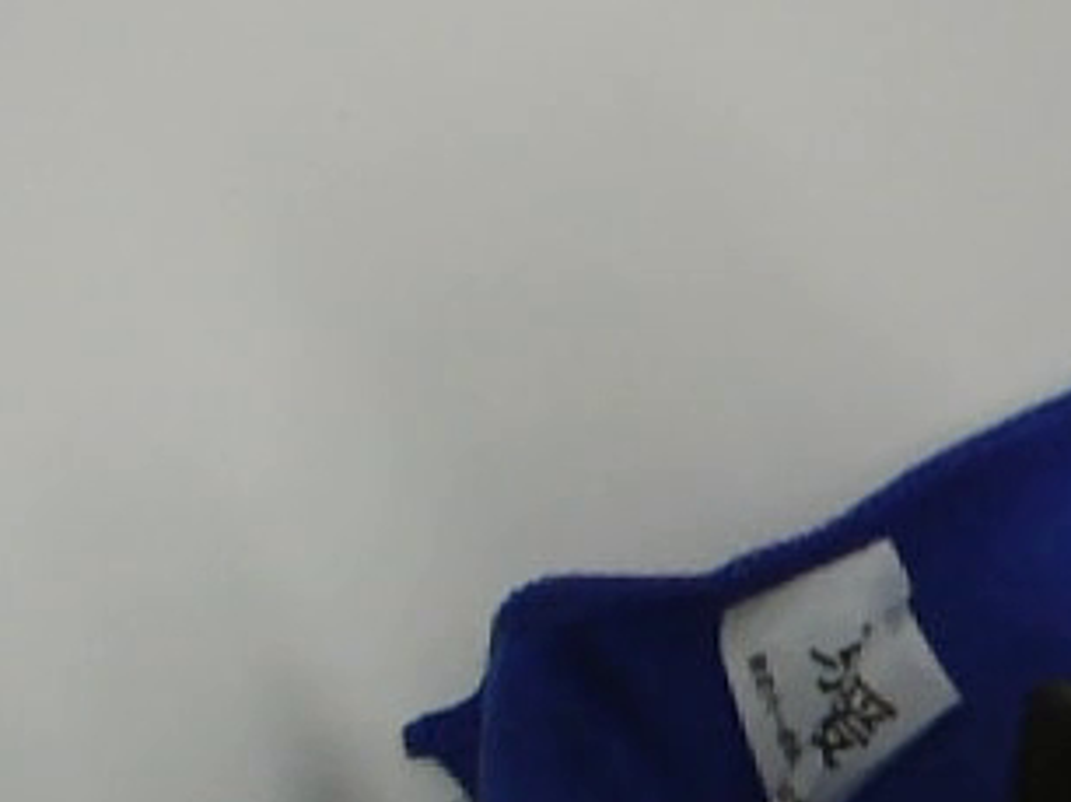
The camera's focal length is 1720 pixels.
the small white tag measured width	0.024 m
